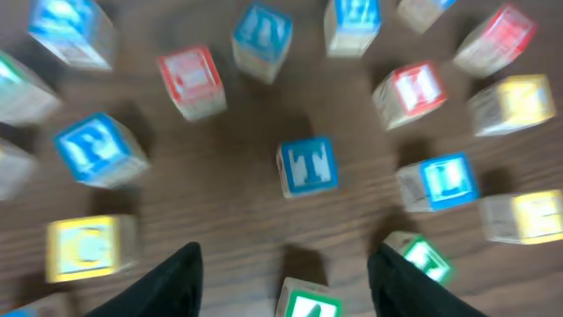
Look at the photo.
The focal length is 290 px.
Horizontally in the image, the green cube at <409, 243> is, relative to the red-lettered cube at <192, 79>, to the right.
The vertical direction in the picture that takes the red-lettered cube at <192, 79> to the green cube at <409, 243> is down.
